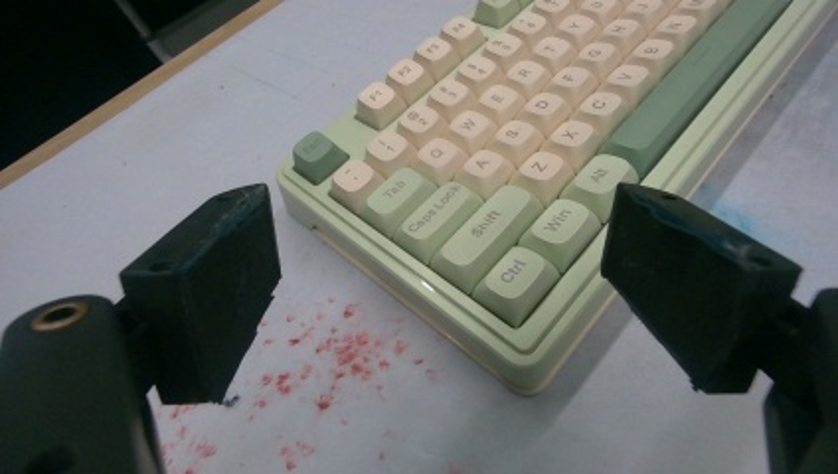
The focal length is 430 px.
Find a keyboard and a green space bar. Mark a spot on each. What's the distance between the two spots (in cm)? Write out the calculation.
Keyboard: pixel (560, 99), depth: about 16.9 cm
Green space bar: pixel (641, 141), depth: about 14.8 cm
Gap across the image: about 3.0 cm
Depth gap = 16.9 - 14.8 = 2.1 cm
Distance = sqrt(gap across the image^2 + depth gap^2) = sqrt(3.0^2 + 2.1^2) = 3.7 cm
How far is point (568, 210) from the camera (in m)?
0.139
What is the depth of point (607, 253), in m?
0.102
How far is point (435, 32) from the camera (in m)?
0.290
